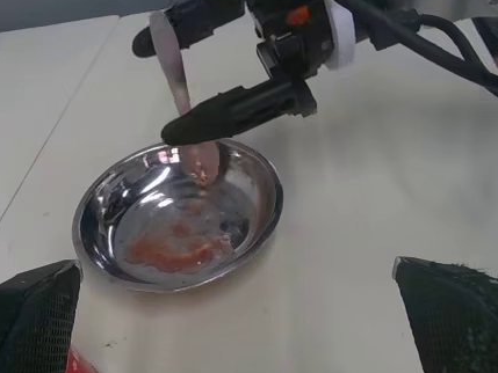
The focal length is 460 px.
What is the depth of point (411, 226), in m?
0.28
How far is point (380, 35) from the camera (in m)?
0.24
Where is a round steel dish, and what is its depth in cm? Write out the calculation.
Location: (145, 210)
Edges: (74, 224), (281, 210)
Size in pixels = √((281 - 74)² + (224 - 210)²) = 207 px
Actual size ≈ 13.7 cm
Distance = focal length · actual size / size in pixels = 460 · 13.7 / 207 = 30.4 cm
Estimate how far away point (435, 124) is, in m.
0.34
